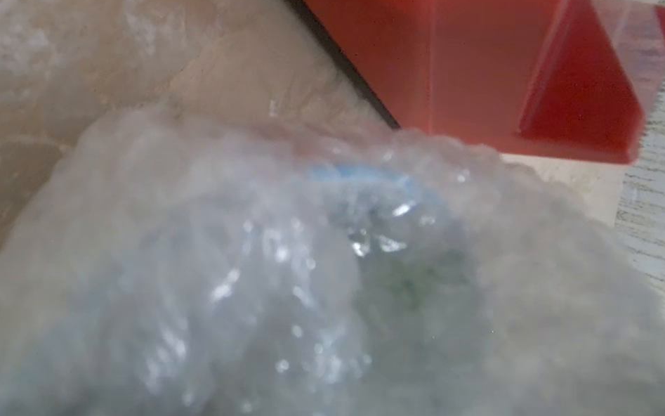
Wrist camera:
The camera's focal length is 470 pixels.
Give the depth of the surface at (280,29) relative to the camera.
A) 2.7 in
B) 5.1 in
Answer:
B
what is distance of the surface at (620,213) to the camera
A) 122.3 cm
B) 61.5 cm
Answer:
B
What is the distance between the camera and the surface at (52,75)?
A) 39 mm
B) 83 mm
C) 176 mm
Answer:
B
